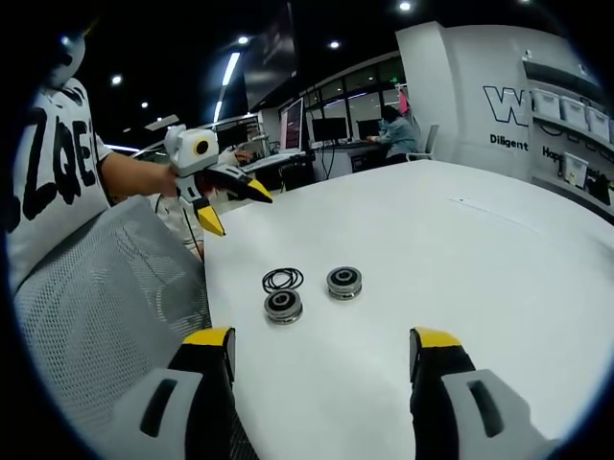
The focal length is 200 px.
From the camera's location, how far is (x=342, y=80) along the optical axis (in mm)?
3436

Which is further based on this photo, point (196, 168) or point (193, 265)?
point (193, 265)

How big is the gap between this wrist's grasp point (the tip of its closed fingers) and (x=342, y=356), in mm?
64

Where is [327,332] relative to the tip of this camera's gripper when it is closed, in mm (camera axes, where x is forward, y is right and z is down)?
(63, 7, 37)

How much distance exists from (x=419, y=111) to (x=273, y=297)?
267.9 cm

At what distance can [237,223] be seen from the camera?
0.503 meters

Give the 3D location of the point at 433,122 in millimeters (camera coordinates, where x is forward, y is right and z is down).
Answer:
(1836, 1376, -1331)

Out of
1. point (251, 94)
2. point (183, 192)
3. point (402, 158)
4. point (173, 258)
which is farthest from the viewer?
point (402, 158)

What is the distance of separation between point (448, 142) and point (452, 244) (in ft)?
7.416

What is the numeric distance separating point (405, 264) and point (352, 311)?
0.362 feet

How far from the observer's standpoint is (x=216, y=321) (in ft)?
0.705

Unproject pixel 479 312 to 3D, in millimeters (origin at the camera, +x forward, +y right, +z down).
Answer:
(157, 179, 87)

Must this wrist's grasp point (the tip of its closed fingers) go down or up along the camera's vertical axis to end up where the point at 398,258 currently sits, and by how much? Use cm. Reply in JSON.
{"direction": "up", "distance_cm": 2.7}

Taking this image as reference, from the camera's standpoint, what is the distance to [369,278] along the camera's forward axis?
0.250 m

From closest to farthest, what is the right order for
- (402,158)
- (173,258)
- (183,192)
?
1. (183,192)
2. (173,258)
3. (402,158)

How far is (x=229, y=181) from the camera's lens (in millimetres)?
295

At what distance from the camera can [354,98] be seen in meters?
3.465

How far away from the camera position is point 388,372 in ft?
0.446

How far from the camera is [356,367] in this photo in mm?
148

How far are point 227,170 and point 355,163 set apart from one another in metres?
2.071

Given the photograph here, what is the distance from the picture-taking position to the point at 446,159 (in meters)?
1.881

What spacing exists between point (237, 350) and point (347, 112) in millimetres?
4555

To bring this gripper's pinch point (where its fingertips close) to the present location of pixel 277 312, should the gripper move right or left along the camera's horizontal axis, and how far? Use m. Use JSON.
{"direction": "left", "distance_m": 0.045}

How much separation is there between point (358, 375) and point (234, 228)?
1.425 feet

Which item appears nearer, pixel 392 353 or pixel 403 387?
pixel 403 387

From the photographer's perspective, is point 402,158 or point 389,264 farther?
point 402,158

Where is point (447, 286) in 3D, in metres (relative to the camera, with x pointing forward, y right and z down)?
(0.207, 0.161, 0.064)
